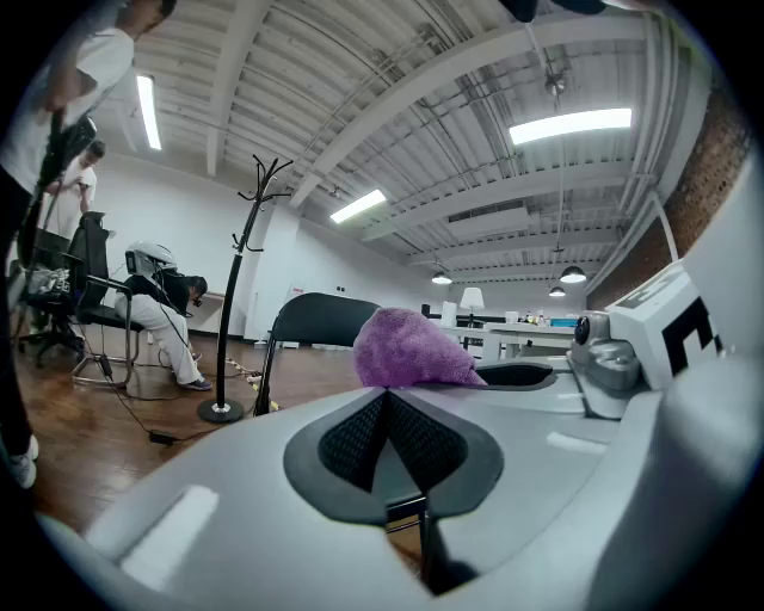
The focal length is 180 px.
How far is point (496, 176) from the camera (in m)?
2.15
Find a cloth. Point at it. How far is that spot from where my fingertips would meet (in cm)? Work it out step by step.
Where the fingertips would meet: at (394, 383), depth ≈ 11.0 cm
Cloth: at (412, 350), depth ≈ 12.1 cm
Ahead = object depth − fingertip depth = 12.1 − 11.0 = 1.1 cm
Right of the fingertips ≈ 1.3 cm
Down from the fingertips ≈ -1.9 cm
Total distance = √(ahead² + right² + down²) = √(1.1² + 1.3² + (-1.9)²) = 2.6 cm
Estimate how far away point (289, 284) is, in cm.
317.4
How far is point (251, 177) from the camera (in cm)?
244.4
